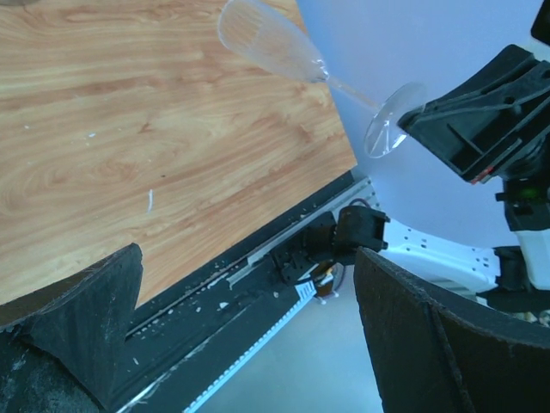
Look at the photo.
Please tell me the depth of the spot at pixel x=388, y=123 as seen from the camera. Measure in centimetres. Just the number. 28.3
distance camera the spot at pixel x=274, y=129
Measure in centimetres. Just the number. 69.1
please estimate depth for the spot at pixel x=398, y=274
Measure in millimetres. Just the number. 113
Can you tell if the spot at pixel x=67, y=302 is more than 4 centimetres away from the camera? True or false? True
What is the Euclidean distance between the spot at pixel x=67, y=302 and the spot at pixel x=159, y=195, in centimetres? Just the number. 41.7
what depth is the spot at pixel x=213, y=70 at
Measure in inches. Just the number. 23.8
